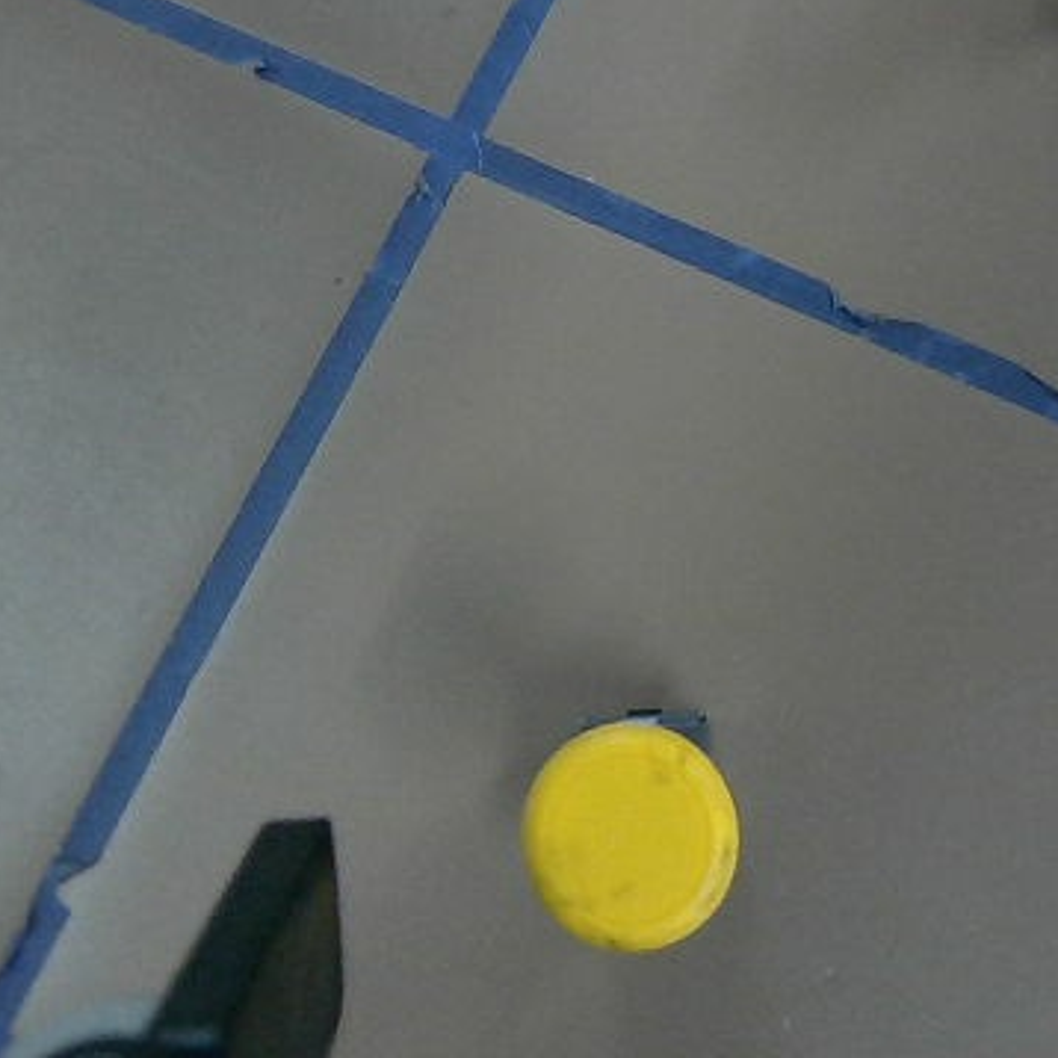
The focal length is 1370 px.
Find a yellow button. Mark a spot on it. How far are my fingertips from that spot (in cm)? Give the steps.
Where the fingertips would meet: at (745, 843), depth: about 16.0 cm
Yellow button: at (628, 834), depth: about 24.1 cm
Forward = object depth - fingertip depth = 24.1 - 16.0 = 8.1 cm
Right of the fingertips: about -1.5 cm
Down from the fingertips: about 2.8 cm
Distance = sqrt(forward^2 + right^2 + down^2) = sqrt(8.1^2 + (-1.5)^2 + 2.8^2) = 8.7 cm
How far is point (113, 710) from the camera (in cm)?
32.7
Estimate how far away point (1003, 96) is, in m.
0.353
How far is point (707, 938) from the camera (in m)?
0.309
